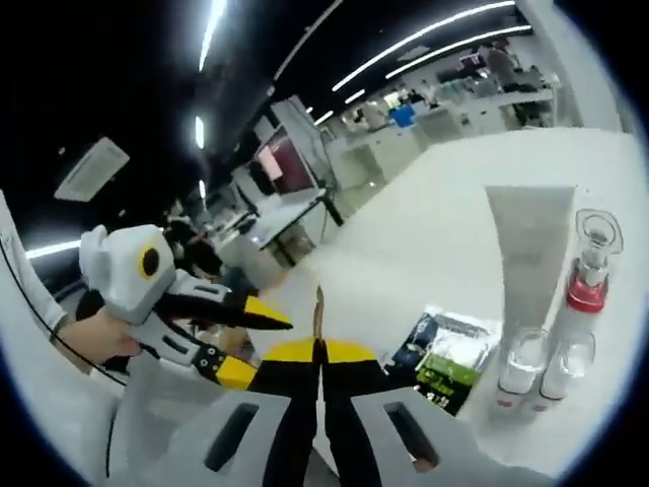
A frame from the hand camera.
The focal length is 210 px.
The depth at the spot at pixel [474, 296] is 9.2 in.
Looking at the spot at pixel [167, 118] and the spot at pixel [452, 305], the camera sits closer to the spot at pixel [452, 305].
The depth at the spot at pixel [419, 341] is 9.2 in.
The spot at pixel [365, 98] has a depth from the camera of 162.9 in.
The depth of the spot at pixel [336, 76] is 152.2 in.
The camera sees the spot at pixel [425, 358] at a depth of 8.2 in.
In the real scene, the spot at pixel [167, 118] and the spot at pixel [425, 358] are separated by 137.5 in, point to point.
